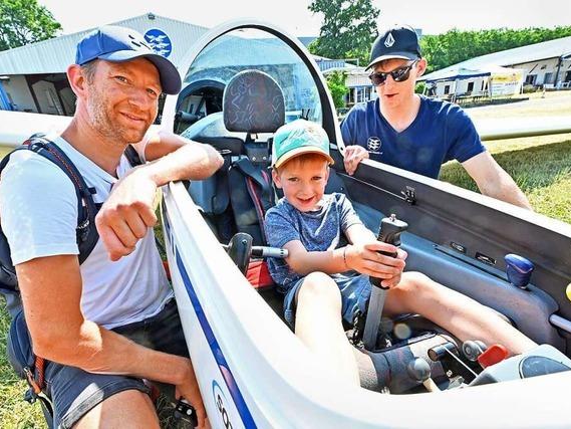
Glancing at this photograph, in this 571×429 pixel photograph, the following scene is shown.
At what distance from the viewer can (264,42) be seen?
2.60 metres

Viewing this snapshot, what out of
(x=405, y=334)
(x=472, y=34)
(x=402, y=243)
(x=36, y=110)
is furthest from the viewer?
(x=472, y=34)

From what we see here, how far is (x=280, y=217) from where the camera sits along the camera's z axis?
1.49m

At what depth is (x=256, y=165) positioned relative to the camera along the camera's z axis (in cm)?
218

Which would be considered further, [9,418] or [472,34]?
[472,34]

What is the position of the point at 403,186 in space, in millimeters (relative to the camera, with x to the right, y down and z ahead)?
(607, -145, 1817)

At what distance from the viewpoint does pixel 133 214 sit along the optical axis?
36.6 inches

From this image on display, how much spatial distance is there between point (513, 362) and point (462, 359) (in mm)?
508

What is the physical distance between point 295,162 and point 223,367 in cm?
94

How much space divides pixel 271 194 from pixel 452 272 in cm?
102

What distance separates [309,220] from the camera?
154 centimetres

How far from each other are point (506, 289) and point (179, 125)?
2569mm

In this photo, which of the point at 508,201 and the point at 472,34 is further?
the point at 472,34

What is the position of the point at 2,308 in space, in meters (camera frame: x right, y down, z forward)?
(-1.95, 0.65, 2.32)

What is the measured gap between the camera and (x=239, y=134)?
253 cm

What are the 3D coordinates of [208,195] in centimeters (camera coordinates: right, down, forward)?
(-48, -12, 214)

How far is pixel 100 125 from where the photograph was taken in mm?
1134

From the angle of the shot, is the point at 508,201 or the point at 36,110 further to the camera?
the point at 36,110

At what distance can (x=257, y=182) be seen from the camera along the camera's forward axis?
208 cm

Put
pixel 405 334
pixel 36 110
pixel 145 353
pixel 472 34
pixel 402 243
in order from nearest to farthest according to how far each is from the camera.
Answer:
pixel 145 353 → pixel 405 334 → pixel 402 243 → pixel 36 110 → pixel 472 34

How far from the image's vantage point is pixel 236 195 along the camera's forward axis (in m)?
2.11

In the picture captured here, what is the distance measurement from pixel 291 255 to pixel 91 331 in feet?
2.38

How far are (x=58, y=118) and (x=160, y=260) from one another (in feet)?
18.4
